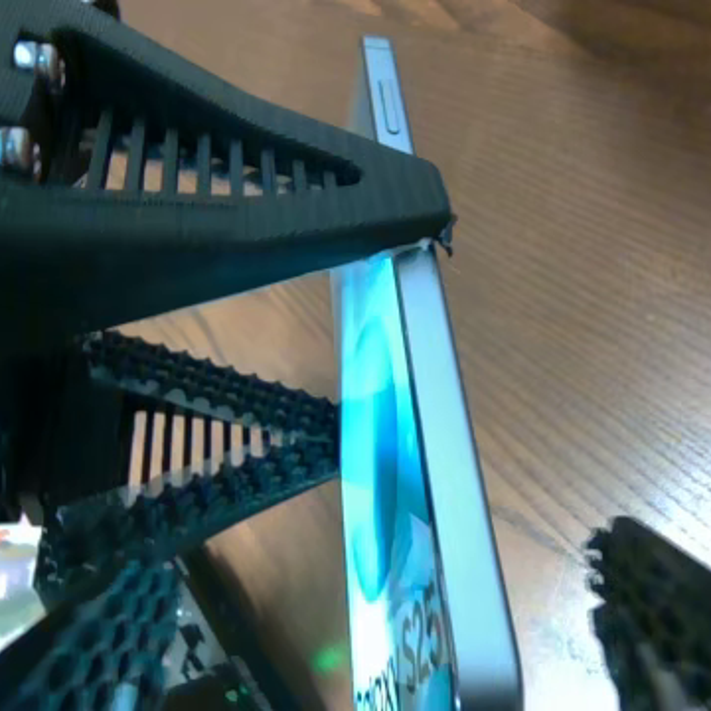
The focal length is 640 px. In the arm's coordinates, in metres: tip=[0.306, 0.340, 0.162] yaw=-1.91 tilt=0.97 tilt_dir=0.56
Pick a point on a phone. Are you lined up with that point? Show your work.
Phone: pixel (429, 609)
Going straight down, the gripper lands at: (385, 582)
Error right in the picture ≈ 0.023 m
Error up in the picture ≈ 0.004 m
Picture right, in the arm's axes = (cos(yaw), sin(yaw)) = (cos(-1.91), sin(-1.91)) = (-0.333, -0.943)
Picture up, in the arm's axes = (-sin(yaw), cos(yaw)) = (0.943, -0.333)
Move = error right × picture right + error up × picture up = 0.023 × (-0.333, -0.943) + 0.004 × (0.943, -0.333) = (-0.004, -0.023) m
Target = tip + move = (0.306, 0.340) + (-0.004, -0.023) = (0.302, 0.317) m
Length of the move = √((-0.004)² + (-0.023)²) = 0.023 m
Lined up (within 0.02 m)? 0.023 ≥ 0.02, so no
